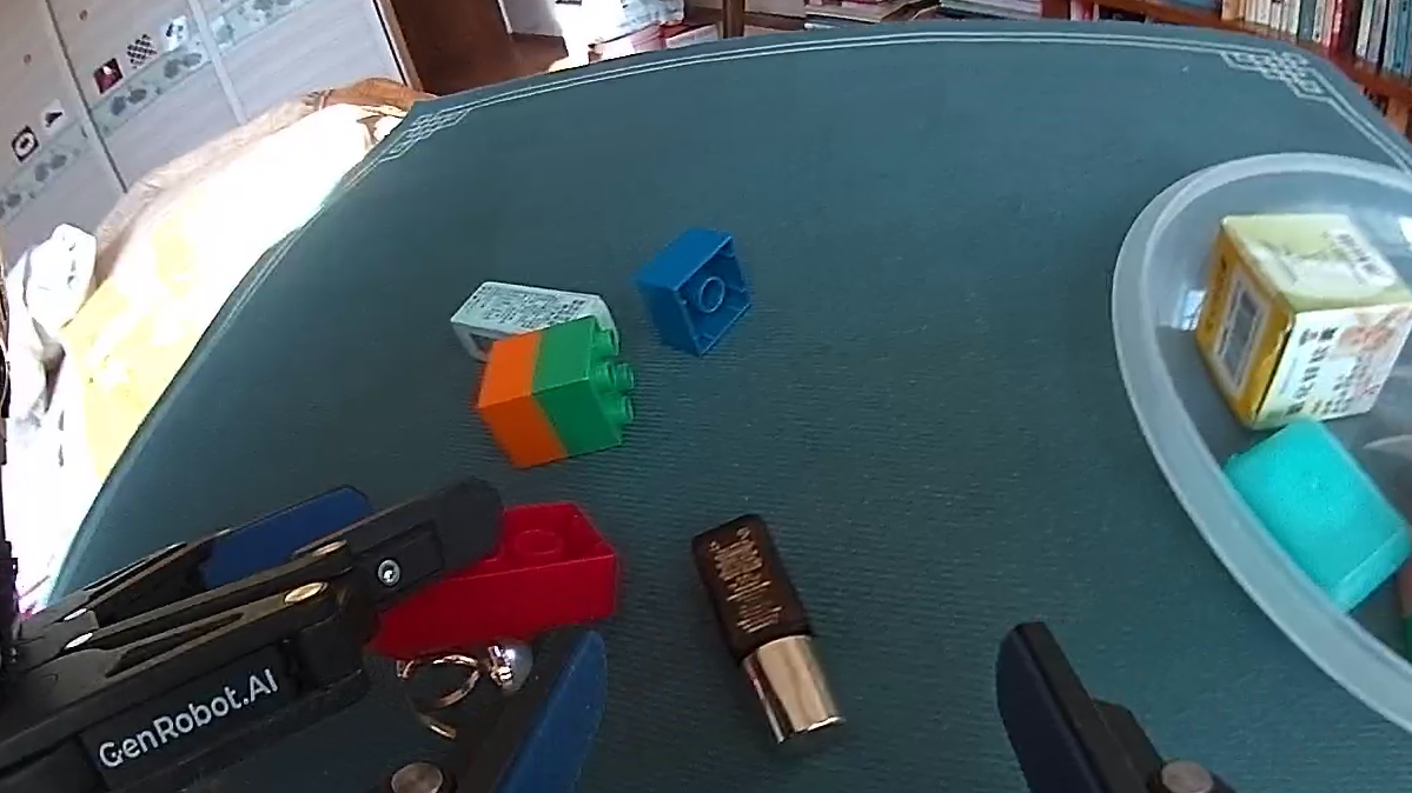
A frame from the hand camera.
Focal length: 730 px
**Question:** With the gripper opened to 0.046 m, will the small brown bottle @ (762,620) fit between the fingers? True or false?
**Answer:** True.

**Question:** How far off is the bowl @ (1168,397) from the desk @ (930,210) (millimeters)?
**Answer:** 162 mm.

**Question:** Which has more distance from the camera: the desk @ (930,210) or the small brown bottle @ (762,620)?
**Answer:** The desk.

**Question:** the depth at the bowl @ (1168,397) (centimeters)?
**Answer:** 14.9 cm.

